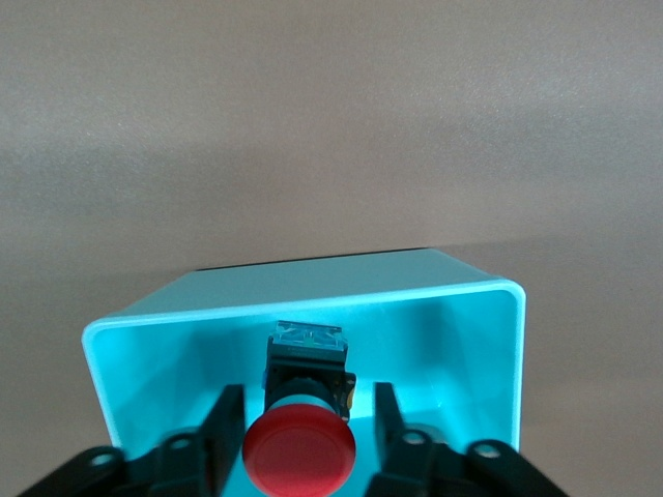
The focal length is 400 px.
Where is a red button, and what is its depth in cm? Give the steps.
Pixel: (297, 450)
Endpoints: (242, 450), (354, 450)
Size in the image = 354 - 242 = 112 px
True size: about 3.6 cm
Depth = focal length * true size / size in the image = 400 * 3.6 / 112 = 12.9 cm
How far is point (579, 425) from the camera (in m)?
0.229
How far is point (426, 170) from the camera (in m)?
0.188
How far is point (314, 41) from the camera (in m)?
0.172
